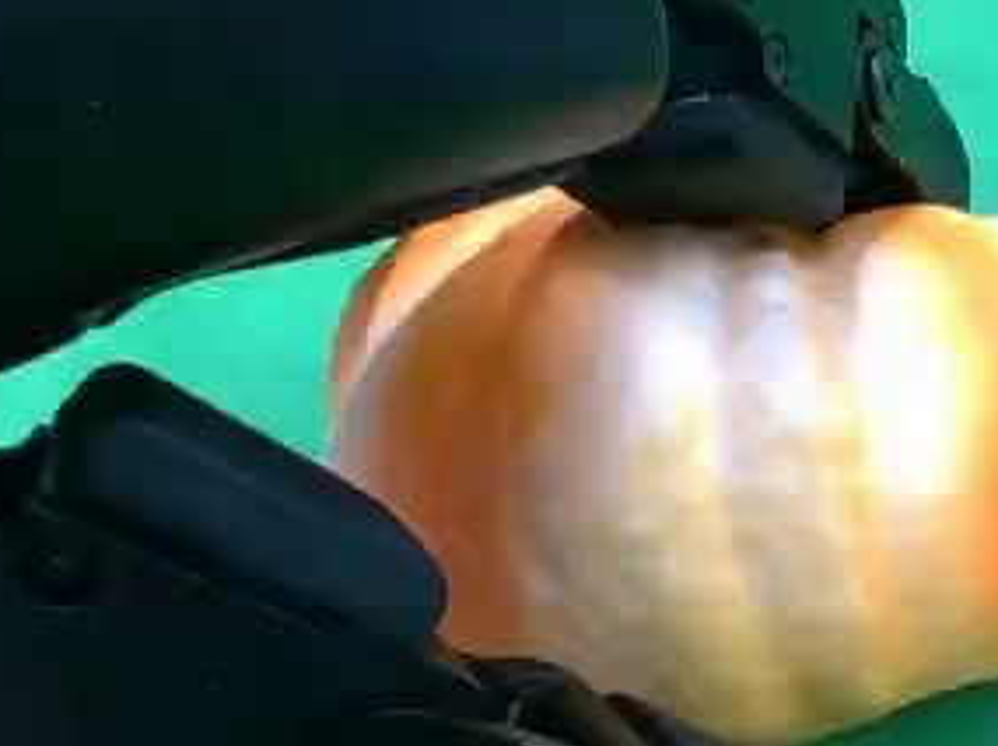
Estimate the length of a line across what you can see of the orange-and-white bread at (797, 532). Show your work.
True size ≈ 4.8 cm
Opposite edges: (790, 745), (809, 238)
Apparent size = √((809 − 790)² + (745 − 238)²) = 507 px
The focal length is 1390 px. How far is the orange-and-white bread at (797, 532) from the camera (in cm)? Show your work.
Depth = focal length × true size ÷ apparent size = 1390 × 4.8 ÷ 507 = 13.2 cm
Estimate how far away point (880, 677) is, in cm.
12.7
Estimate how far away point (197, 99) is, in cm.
6.6
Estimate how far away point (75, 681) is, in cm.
7.9
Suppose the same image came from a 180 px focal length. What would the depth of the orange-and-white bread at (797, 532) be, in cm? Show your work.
Depth = focal length × true size ÷ apparent size = 180 × 4.8 ÷ 507 = 1.7 cm
